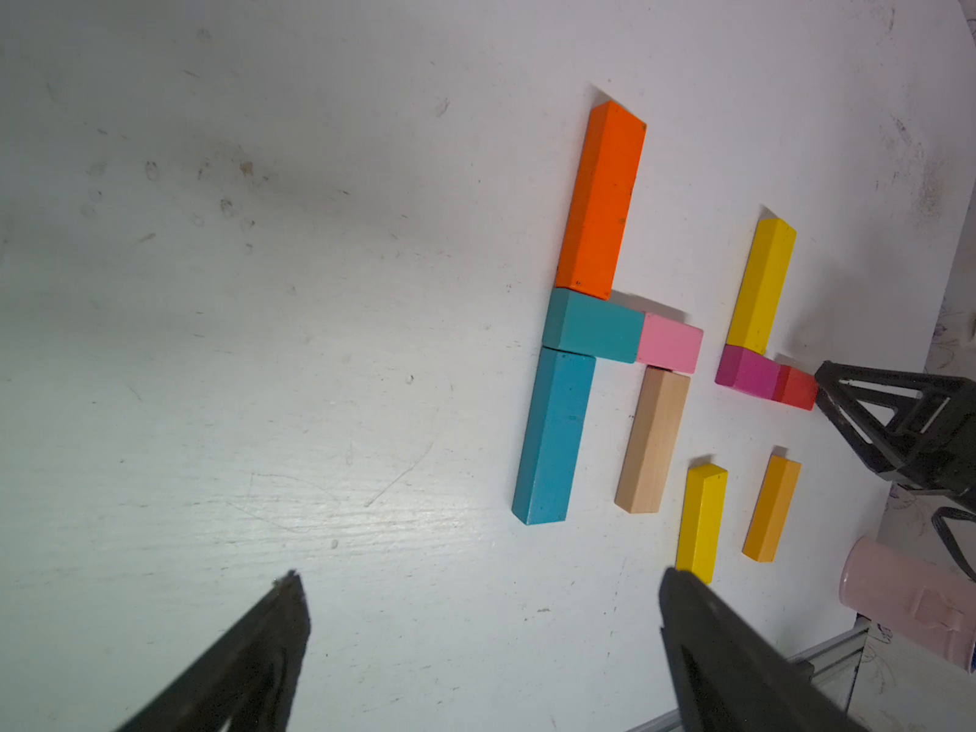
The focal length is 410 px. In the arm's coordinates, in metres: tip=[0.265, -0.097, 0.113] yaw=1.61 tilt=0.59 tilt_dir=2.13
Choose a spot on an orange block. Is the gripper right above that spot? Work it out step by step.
Orange block: at (613, 143)
Spot straight below the gripper: (376, 441)
Offset right in the image ≈ 0.124 m
Offset up in the image ≈ 0.129 m
Image right, in the arm's axes = (cos(yaw), sin(yaw)) = (cos(1.61), sin(1.61)) = (-0.039, 0.999)
Image up, in the arm's axes = (-sin(yaw), cos(yaw)) = (-0.999, -0.039)
Move = offset right × image right + offset up × image up = 0.124 × (-0.039, 0.999) + 0.129 × (-0.999, -0.039) = (-0.134, 0.119) m
Target = tip + move = (0.265, -0.097) + (-0.134, 0.119) = (0.131, 0.022) m
Length of the move = √((-0.134)² + 0.119²) = 0.179 m
Lined up (within 0.02 m)? 0.179 ≥ 0.02, so no
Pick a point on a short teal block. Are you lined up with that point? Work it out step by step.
Short teal block: at (597, 329)
Spot straight below the gripper: (376, 441)
Offset right in the image ≈ 0.118 m
Offset up in the image ≈ 0.040 m
Image right, in the arm's axes = (cos(yaw), sin(yaw)) = (cos(1.61), sin(1.61)) = (-0.039, 0.999)
Image up, in the arm's axes = (-sin(yaw), cos(yaw)) = (-0.999, -0.039)
Move = offset right × image right + offset up × image up = 0.118 × (-0.039, 0.999) + 0.040 × (-0.999, -0.039) = (-0.045, 0.116) m
Target = tip + move = (0.265, -0.097) + (-0.045, 0.116) = (0.220, 0.019) m
Length of the move = √((-0.045)² + 0.116²) = 0.124 m
Lined up (within 0.02 m)? 0.124 ≥ 0.02, so no
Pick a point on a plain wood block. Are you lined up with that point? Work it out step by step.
Plain wood block: at (666, 387)
Spot straight below the gripper: (376, 441)
Offset right in the image ≈ 0.180 m
Offset up in the image ≈ 0.002 m
Image right, in the arm's axes = (cos(yaw), sin(yaw)) = (cos(1.61), sin(1.61)) = (-0.039, 0.999)
Image up, in the arm's axes = (-sin(yaw), cos(yaw)) = (-0.999, -0.039)
Move = offset right × image right + offset up × image up = 0.180 × (-0.039, 0.999) + 0.002 × (-0.999, -0.039) = (-0.009, 0.180) m
Target = tip + move = (0.265, -0.097) + (-0.009, 0.180) = (0.256, 0.083) m
Length of the move = √((-0.009)² + 0.180²) = 0.180 m
Lined up (within 0.02 m)? 0.180 ≥ 0.02, so no
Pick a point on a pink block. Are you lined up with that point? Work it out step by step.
Pink block: at (670, 341)
Spot straight below the gripper: (376, 441)
Offset right in the image ≈ 0.180 m
Offset up in the image ≈ 0.029 m
Image right, in the arm's axes = (cos(yaw), sin(yaw)) = (cos(1.61), sin(1.61)) = (-0.039, 0.999)
Image up, in the arm's axes = (-sin(yaw), cos(yaw)) = (-0.999, -0.039)
Move = offset right × image right + offset up × image up = 0.180 × (-0.039, 0.999) + 0.029 × (-0.999, -0.039) = (-0.036, 0.179) m
Target = tip + move = (0.265, -0.097) + (-0.036, 0.179) = (0.229, 0.082) m
Length of the move = √((-0.036)² + 0.179²) = 0.183 m
Lined up (within 0.02 m)? 0.183 ≥ 0.02, so no
